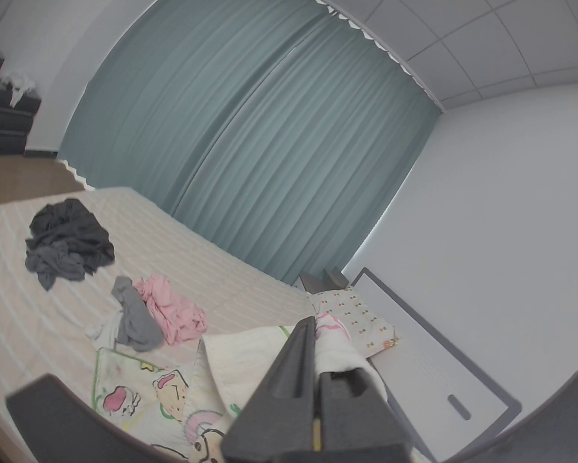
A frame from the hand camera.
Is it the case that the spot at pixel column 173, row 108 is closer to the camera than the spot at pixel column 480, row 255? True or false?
False
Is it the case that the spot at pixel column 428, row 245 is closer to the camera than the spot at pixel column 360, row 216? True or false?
True
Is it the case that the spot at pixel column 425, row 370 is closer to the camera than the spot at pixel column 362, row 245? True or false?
True
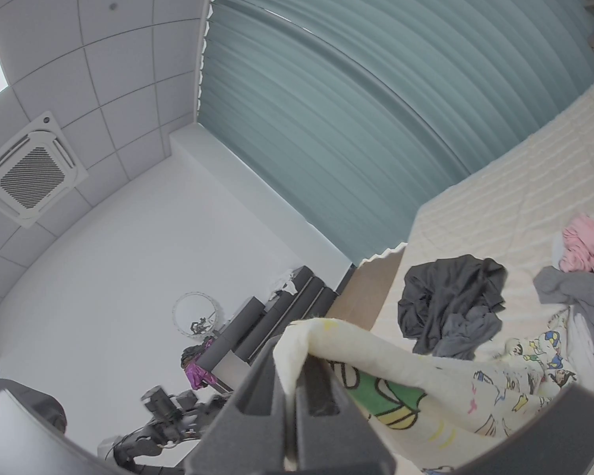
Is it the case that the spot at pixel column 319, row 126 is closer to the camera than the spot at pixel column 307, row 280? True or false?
True
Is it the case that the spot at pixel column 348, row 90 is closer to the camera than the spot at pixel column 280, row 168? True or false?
True
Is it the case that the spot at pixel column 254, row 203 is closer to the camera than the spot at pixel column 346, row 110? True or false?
False
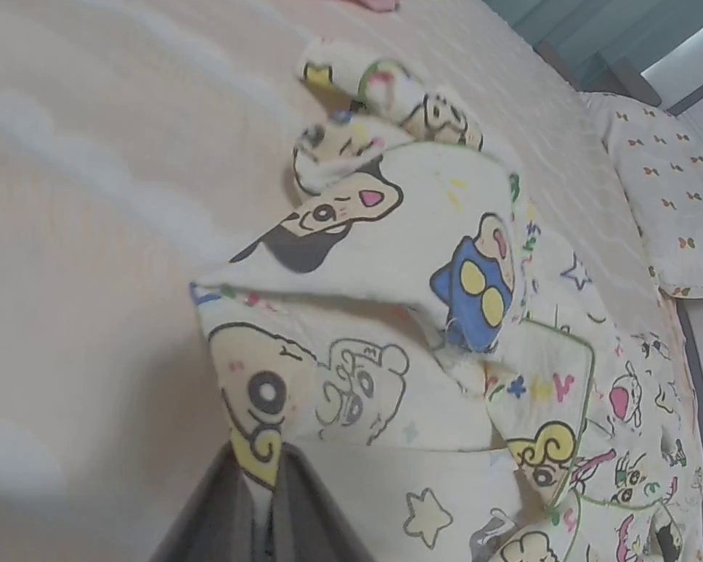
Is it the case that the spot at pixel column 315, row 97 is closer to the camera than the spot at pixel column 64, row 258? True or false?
False
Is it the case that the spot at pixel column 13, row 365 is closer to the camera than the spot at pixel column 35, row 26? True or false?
True
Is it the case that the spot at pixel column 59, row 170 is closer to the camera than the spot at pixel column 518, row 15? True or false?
True
